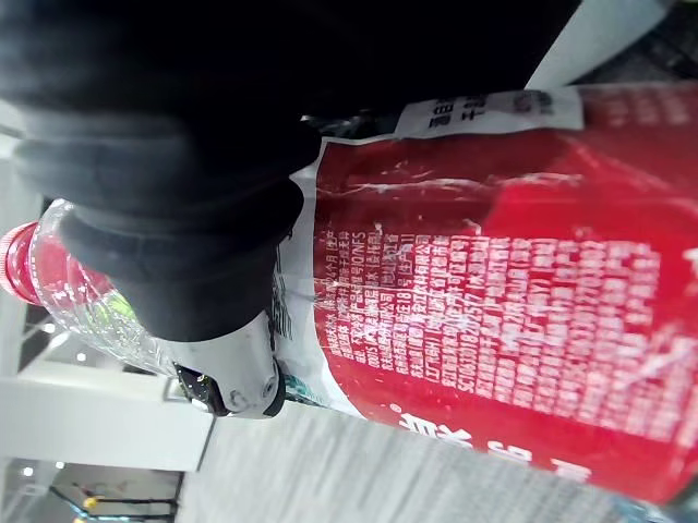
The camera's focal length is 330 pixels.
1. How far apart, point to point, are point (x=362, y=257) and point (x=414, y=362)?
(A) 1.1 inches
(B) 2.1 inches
(A)
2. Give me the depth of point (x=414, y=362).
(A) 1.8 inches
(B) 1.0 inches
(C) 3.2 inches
(C)
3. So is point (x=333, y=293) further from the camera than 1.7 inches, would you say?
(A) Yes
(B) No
(A)
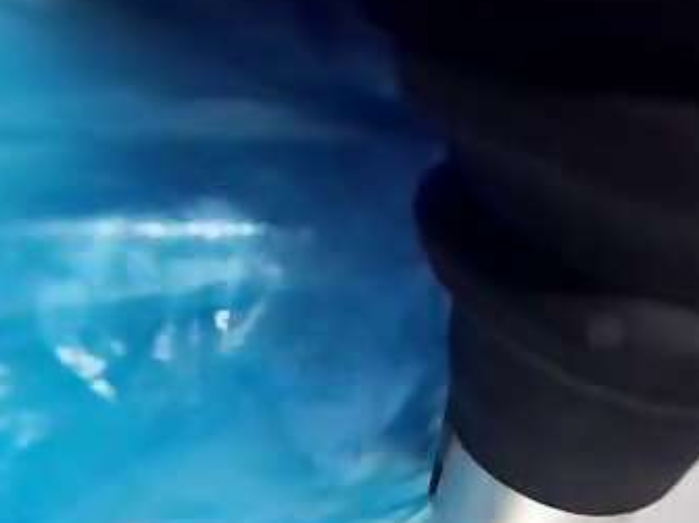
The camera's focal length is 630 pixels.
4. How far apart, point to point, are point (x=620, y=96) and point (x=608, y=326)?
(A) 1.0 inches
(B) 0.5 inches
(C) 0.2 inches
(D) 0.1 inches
(A)
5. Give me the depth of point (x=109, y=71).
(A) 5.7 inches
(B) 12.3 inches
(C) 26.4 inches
(A)
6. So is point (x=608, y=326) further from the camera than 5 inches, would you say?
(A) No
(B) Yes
(A)
